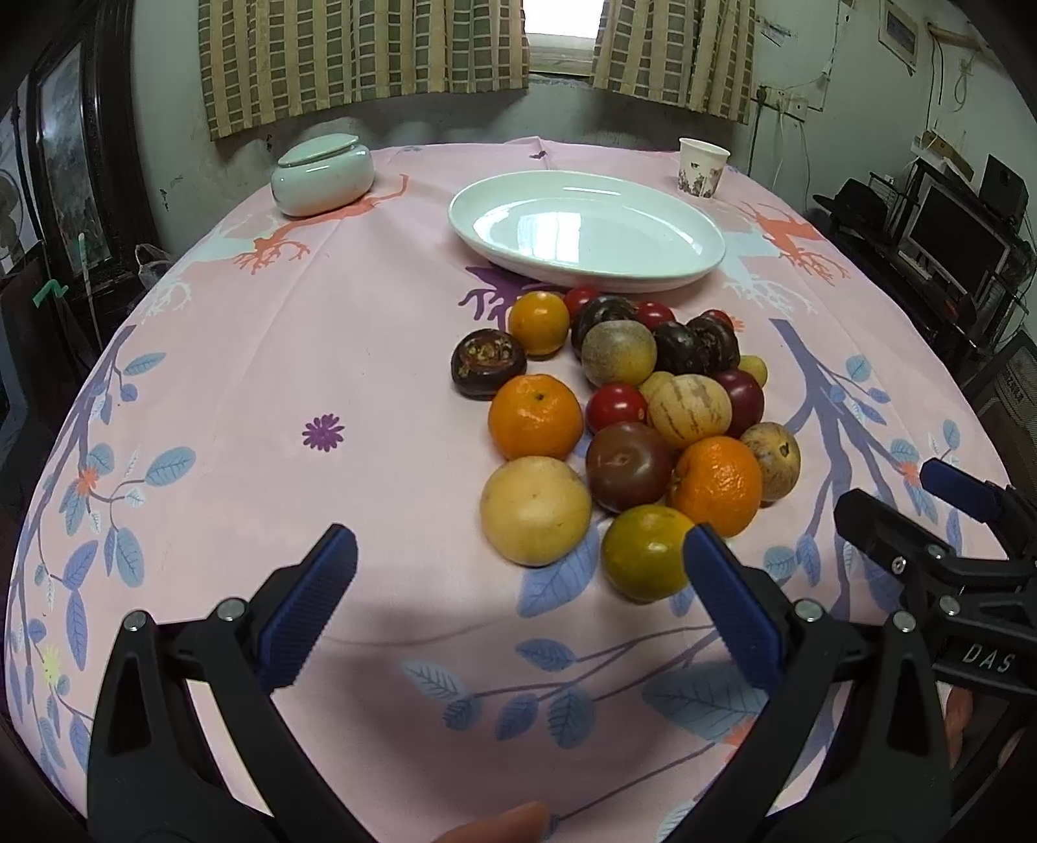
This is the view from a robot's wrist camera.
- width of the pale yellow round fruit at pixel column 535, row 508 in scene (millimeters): 44
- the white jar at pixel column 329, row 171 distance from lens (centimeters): 37.0
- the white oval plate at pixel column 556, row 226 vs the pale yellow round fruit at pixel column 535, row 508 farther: white oval plate
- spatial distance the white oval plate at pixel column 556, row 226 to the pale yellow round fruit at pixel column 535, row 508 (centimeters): 30.5
